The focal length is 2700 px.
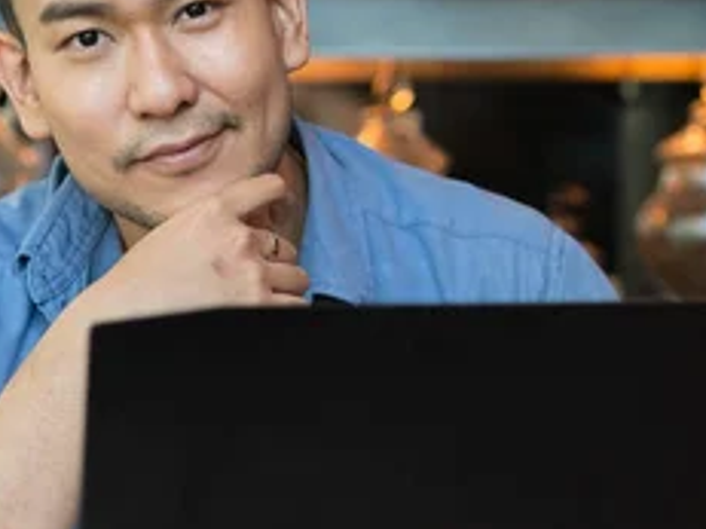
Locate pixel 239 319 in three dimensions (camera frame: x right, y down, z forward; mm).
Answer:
(-44, 21, 1052)

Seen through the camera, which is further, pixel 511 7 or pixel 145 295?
pixel 511 7

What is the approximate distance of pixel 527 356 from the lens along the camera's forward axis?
1.09 meters

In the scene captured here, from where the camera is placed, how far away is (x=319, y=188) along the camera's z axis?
1.74m

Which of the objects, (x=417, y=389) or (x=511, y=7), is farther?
(x=511, y=7)

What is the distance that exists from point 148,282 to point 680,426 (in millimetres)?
344

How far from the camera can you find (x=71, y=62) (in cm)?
158

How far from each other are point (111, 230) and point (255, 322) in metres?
0.72

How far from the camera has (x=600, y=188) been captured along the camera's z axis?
3.45 m

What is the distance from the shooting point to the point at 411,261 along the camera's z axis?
1.76m

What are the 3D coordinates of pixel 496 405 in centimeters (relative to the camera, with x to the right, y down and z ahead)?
(6, 6, 108)

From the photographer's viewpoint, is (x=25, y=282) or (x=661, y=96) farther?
(x=661, y=96)

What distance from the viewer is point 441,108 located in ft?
11.3

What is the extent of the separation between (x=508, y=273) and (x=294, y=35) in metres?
0.21

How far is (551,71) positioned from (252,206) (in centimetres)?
202

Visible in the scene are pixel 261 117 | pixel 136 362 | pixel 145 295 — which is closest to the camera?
pixel 136 362

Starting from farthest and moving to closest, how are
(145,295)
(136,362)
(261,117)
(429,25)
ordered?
1. (429,25)
2. (261,117)
3. (145,295)
4. (136,362)

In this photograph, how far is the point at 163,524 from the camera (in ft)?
3.46

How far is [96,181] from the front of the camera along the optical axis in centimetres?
161

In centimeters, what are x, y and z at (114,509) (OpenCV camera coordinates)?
(-9, 10, 105)

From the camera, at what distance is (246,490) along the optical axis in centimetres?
106

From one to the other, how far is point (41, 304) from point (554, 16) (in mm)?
1508

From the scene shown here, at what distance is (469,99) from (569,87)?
129 millimetres
